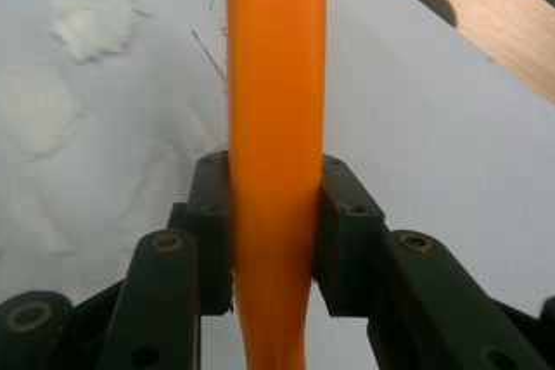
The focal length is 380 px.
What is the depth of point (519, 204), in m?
0.219
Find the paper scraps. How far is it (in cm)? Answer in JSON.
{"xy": [33, 111], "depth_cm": 20.2}
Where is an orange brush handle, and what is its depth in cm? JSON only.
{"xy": [275, 111], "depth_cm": 8.3}
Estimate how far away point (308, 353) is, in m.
0.186
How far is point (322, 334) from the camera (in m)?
0.189
